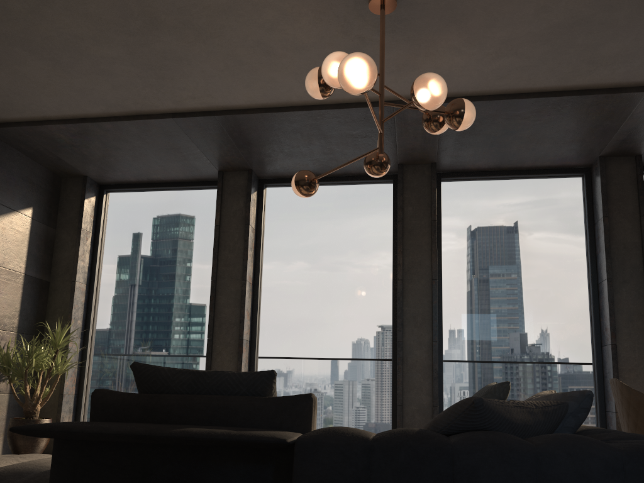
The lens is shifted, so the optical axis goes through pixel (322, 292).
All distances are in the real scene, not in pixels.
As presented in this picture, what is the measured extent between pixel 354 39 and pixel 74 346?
4.29 meters

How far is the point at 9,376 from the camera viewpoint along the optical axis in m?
5.28

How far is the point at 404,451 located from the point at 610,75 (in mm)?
3829

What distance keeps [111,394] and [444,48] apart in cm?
322

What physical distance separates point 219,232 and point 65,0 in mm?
2709

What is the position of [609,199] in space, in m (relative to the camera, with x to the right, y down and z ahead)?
(2.73, -0.89, 5.27)

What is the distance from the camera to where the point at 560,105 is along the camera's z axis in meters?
4.44

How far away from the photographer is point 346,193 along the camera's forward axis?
19.7ft

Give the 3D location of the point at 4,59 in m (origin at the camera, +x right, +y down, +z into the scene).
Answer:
(-2.35, -1.72, 4.11)

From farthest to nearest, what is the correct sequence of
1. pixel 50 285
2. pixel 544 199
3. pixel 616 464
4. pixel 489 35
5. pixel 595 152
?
pixel 50 285 → pixel 544 199 → pixel 595 152 → pixel 489 35 → pixel 616 464

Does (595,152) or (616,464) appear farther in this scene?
(595,152)

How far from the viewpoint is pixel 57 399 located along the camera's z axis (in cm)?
581

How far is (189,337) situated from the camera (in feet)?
19.6

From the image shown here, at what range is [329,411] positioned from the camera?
5.60m

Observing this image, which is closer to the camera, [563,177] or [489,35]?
[489,35]

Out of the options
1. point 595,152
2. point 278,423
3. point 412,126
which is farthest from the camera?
point 595,152

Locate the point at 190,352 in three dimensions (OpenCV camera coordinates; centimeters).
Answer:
(-140, 64, 595)

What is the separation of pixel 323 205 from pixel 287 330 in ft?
4.59

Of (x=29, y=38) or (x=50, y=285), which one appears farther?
(x=50, y=285)

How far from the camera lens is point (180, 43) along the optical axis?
3853 millimetres

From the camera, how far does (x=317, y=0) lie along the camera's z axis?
3.39 meters

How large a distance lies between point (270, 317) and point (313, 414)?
13.6ft

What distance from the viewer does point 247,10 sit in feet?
11.5
